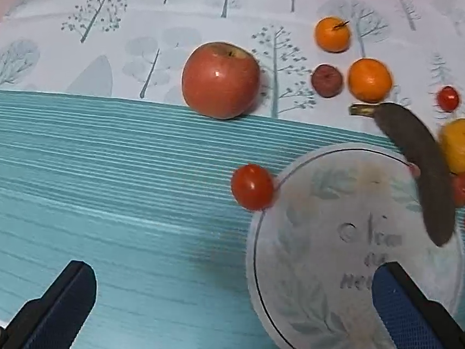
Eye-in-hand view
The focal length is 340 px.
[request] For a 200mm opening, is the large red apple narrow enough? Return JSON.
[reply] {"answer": true}
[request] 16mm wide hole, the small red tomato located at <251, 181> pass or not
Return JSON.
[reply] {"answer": false}
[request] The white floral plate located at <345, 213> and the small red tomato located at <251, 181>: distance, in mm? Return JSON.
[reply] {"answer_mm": 86}
